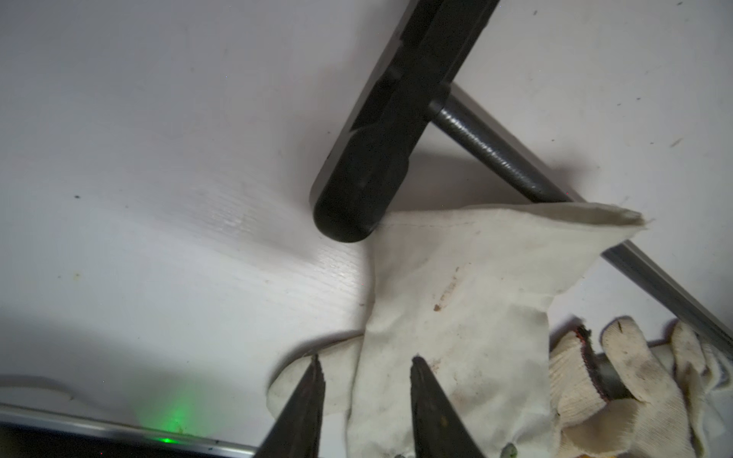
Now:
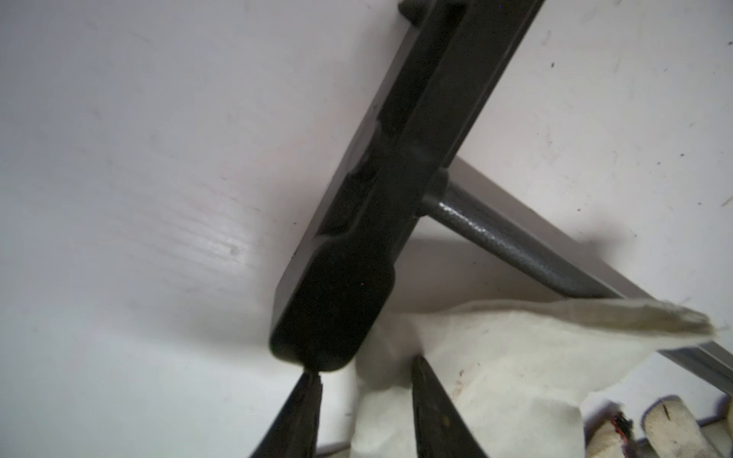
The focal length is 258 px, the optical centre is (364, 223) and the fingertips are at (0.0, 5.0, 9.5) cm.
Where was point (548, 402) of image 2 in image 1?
[521, 308]
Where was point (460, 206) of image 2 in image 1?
[457, 115]
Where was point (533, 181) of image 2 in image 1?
[517, 112]
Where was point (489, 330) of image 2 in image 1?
[480, 231]
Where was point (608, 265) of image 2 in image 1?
[574, 190]
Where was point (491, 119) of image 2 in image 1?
[484, 56]
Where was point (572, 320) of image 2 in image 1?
[543, 215]
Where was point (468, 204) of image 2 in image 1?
[464, 113]
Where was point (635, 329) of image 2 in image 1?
[589, 224]
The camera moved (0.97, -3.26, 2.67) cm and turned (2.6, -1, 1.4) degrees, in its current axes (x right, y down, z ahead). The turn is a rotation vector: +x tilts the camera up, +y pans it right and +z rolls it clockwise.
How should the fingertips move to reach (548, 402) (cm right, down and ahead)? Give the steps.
In image 1: (521, 308)
Lens distortion: small
Without the rotation = (521, 308) rotated by (-2.6, 1, -1.4) degrees = (532, 318)
Parallax in y = 318 - 402 = -84 px
Pixels from centre = 318 - 223 = 95 px
Depth = (focal length · move down - pixels from centre · move ahead) / parallax = (258 · (-3.26) - 95 · 2.67) / (-84) = (-841.08 - 253.65) / (-84) = -1094.73 / (-84) = 13.0 cm
Right of the camera ≈ 9.3 cm
Down from the camera ≈ 8.5 cm
From the fingertips = (right, down, depth) - fingertips = (9.3, 8.5, 13.0) - (0.0, 5.0, 9.5) = (9.3, 3.5, 3.5) cm
Between the fingers? no
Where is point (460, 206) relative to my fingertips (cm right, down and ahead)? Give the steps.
In image 1: (457, 115)
Lens distortion: small, but non-square pixels can throw off triangulation
Depth by eye ≈ 7.8 cm
Right of the camera = (x - centre x) · depth / focal length = (460 - 364) · 7.8 / 258 = 2.9 cm
Down from the camera = (y - centre y) · depth / focal length = (206 - 223) · 7.8 / 258 = -0.5 cm
From the fingertips = (right, down, depth) - fingertips = (2.9, -0.5, 7.8) - (0.0, 5.0, 9.5) = (2.9, -5.5, -1.7) cm
Between the fingers? no
